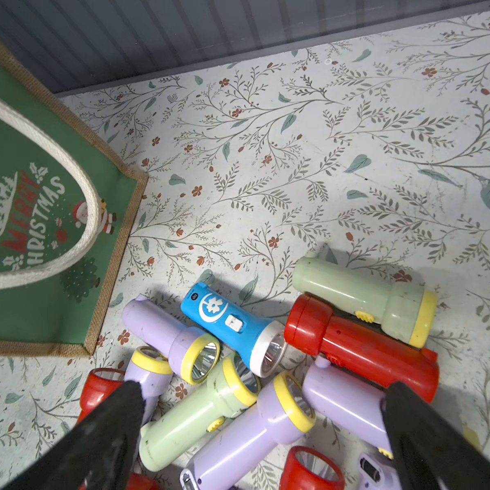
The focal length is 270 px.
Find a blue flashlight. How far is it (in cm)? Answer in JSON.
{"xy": [252, 334], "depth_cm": 24.3}
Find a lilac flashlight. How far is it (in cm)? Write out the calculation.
Position in the image: (339, 395)
Edge pixels: (341, 425), (366, 383)
Apparent span = sqrt((366 - 341)**2 + (425 - 383)**2) = 49 px
True span ~ 3.6 cm
Distance from the camera = focal length * true span / apparent span = 270 * 3.6 / 49 = 19.8 cm
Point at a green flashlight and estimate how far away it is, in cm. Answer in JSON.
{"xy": [227, 393], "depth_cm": 23.2}
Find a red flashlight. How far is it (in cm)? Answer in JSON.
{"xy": [355, 348], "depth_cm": 22.2}
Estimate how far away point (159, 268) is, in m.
0.357
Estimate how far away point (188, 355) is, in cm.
25.4
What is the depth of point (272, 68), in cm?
42.3
